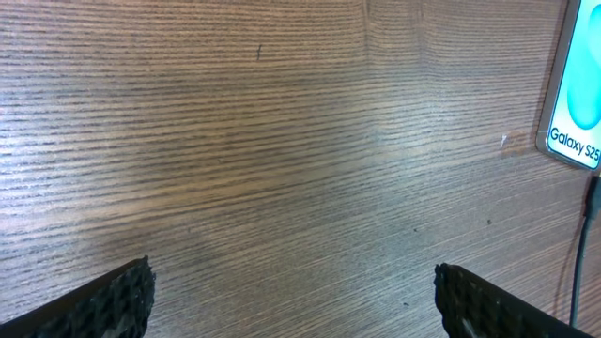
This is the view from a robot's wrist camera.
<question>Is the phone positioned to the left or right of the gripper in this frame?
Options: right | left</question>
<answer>right</answer>
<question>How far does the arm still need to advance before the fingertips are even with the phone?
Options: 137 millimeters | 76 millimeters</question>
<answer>137 millimeters</answer>
